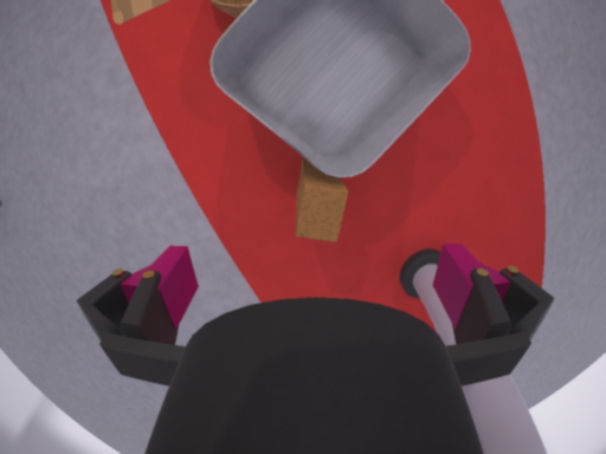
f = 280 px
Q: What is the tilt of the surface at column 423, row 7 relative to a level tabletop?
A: 90°
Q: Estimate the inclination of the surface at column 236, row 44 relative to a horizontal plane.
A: 90°
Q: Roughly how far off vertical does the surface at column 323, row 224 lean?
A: 90°
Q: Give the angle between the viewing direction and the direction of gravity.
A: 24°
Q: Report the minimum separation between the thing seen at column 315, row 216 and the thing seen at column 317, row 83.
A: 0.9 centimeters
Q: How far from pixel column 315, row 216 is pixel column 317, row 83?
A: 18.9 centimeters
